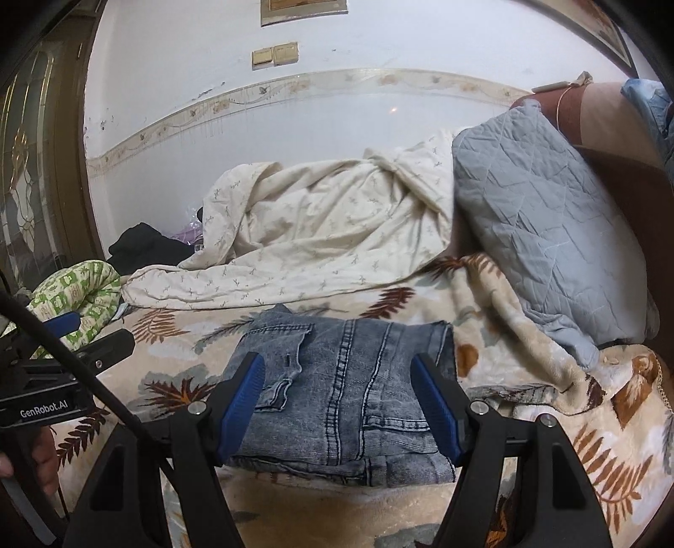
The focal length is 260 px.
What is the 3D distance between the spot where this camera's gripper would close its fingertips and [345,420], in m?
0.104

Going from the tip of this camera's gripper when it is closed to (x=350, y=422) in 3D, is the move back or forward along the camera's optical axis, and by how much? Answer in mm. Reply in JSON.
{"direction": "forward", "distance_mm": 68}

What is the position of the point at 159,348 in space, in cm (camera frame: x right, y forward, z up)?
(-30.6, 36.1, -10.2)

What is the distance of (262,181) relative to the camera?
0.564 meters

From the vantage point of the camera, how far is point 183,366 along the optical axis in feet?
1.067

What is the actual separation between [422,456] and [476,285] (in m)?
0.351

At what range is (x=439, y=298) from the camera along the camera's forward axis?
43.9cm

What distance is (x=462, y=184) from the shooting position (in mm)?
500

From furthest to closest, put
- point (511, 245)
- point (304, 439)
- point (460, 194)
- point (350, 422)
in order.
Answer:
point (460, 194), point (511, 245), point (350, 422), point (304, 439)

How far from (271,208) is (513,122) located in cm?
65.7

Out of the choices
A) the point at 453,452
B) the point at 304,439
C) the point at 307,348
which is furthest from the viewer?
the point at 307,348

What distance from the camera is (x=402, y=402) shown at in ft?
0.718

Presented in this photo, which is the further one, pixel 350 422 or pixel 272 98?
pixel 272 98

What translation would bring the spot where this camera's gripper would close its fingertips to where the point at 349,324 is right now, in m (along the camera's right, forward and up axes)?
(0.012, 0.143, -0.001)

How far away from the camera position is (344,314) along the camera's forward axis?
427 mm

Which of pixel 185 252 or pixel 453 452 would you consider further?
pixel 185 252

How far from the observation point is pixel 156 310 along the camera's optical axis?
474 mm

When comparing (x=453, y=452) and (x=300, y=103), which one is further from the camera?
(x=300, y=103)

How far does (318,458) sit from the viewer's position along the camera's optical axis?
0.160m

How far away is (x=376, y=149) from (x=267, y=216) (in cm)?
45.6

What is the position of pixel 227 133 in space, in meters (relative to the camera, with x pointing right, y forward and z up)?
(-0.393, 0.752, 0.563)

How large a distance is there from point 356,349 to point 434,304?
0.739 ft

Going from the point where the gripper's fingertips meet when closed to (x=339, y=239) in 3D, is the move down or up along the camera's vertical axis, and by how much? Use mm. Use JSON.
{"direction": "up", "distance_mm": 144}

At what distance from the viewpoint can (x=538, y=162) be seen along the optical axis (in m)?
0.392

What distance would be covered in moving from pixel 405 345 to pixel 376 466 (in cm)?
13.5

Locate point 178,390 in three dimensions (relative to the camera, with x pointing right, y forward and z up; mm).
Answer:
(-213, 282, -137)

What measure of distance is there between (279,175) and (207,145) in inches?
18.80
